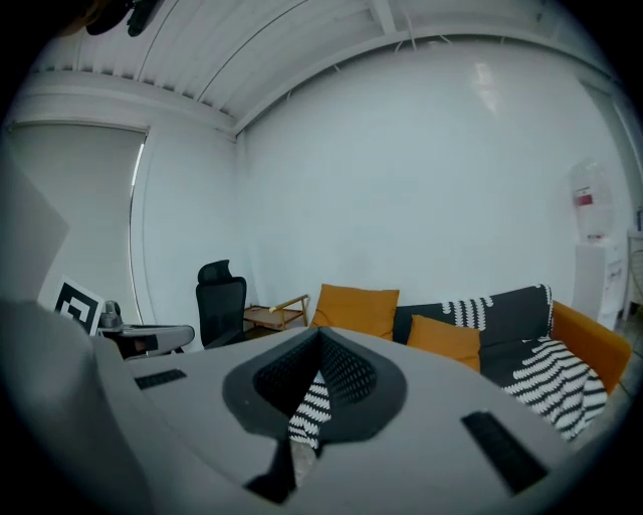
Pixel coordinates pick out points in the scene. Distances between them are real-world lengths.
Operator: From the spot at (219, 177), how far is the spot at (391, 188)?
Robot: 159.9 cm
Operator: Has the spot at (219, 177) got more than 68 cm of space between it and the camera?
Robot: Yes
Operator: Along the viewing direction, how far away is the spot at (298, 229)?
Robot: 118.2 cm
Operator: How far apart, point to point, are the spot at (298, 229) and the spot at (268, 312)?
Robot: 70.2 cm
